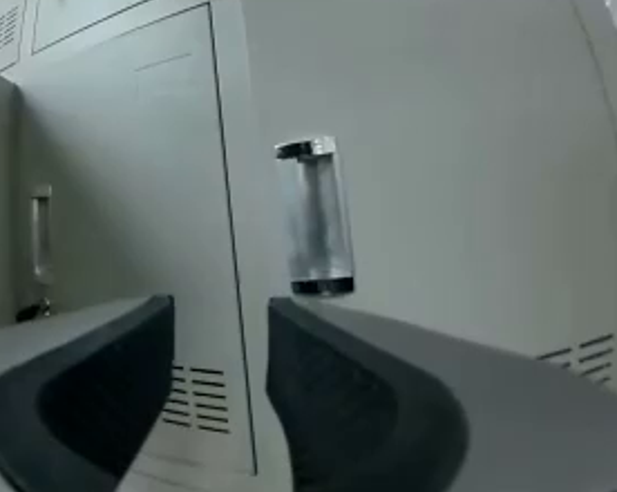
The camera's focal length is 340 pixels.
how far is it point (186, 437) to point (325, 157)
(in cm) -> Approx. 27.0 centimeters
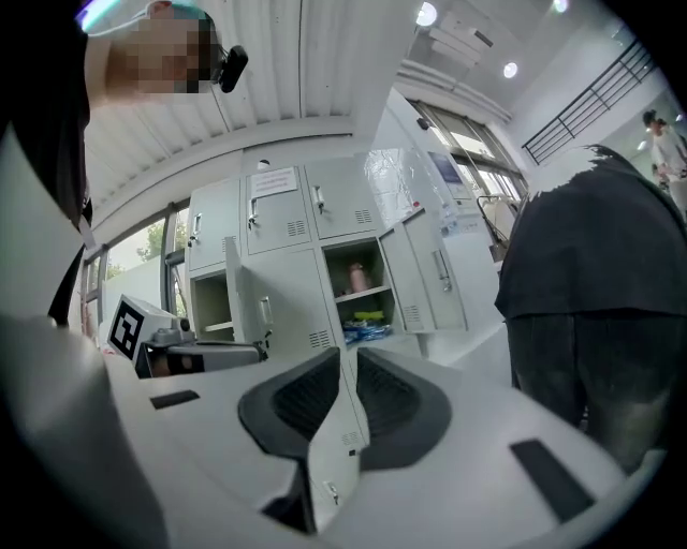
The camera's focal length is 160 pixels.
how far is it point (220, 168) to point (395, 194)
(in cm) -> Approx. 165.5 centimeters
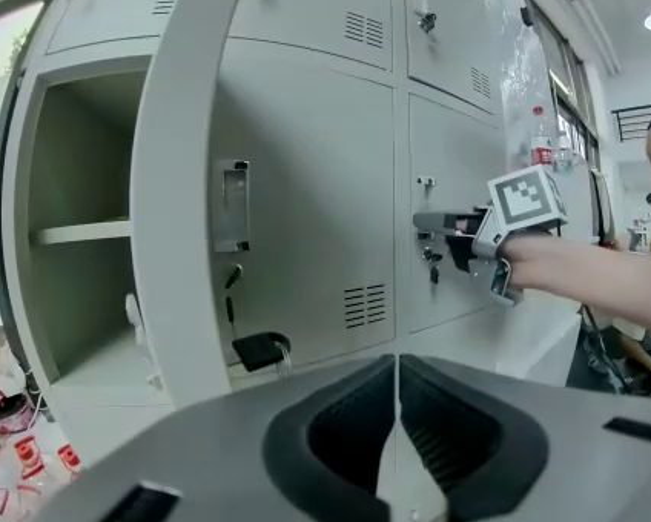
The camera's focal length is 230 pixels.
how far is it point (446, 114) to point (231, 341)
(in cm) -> Approx. 50.3 centimeters
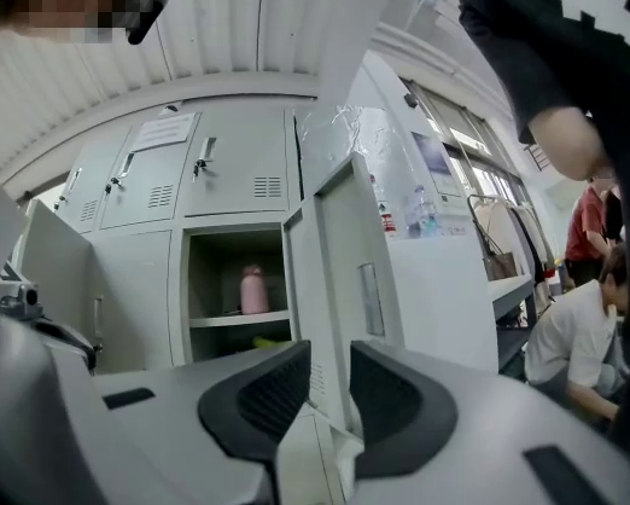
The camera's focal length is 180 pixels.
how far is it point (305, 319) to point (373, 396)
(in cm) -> Approx. 28.5 centimeters
